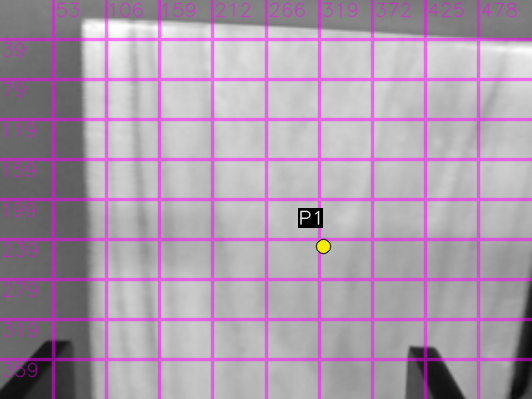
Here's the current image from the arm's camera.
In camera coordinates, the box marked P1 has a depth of 12.9 inches.
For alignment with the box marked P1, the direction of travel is right.
